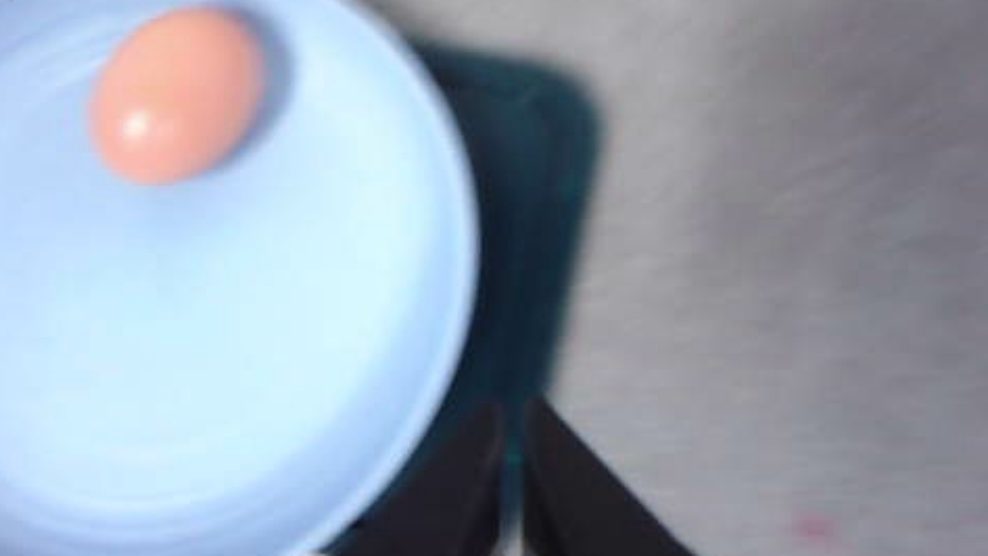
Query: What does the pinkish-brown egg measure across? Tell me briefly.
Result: 5.7 centimetres
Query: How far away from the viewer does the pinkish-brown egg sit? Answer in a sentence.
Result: The camera is 27.3 centimetres from the pinkish-brown egg.
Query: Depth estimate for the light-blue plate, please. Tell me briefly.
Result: Approximately 28.9 centimetres.
